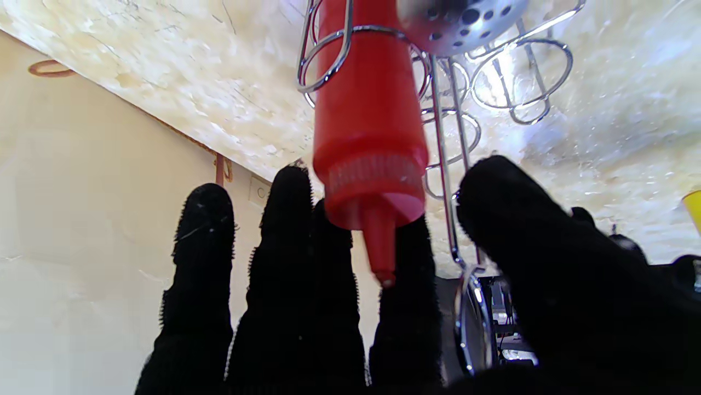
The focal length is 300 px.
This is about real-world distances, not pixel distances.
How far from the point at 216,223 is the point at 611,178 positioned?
1.388ft

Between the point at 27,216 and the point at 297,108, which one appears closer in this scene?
the point at 27,216

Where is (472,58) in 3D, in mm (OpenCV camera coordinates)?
(95, -95, 207)

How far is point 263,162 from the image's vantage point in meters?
0.359

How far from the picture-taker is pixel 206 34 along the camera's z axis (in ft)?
0.680

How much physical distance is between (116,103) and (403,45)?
274 millimetres

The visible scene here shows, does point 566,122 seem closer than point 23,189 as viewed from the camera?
No

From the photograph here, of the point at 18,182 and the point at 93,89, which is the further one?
the point at 93,89

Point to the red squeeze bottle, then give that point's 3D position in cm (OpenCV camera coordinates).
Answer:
(368,137), at (1.0, -1.8, 9.4)

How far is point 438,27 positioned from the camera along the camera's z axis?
0.092 metres

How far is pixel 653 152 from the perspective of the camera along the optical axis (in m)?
0.288

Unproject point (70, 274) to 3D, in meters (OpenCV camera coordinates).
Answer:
(-0.186, 0.055, 0.206)

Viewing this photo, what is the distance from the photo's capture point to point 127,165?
0.859 ft

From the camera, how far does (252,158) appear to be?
13.87 inches

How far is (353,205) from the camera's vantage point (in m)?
0.092

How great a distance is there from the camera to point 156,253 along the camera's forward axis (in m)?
0.261

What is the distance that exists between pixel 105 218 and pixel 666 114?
462mm

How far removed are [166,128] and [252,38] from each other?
0.157 m
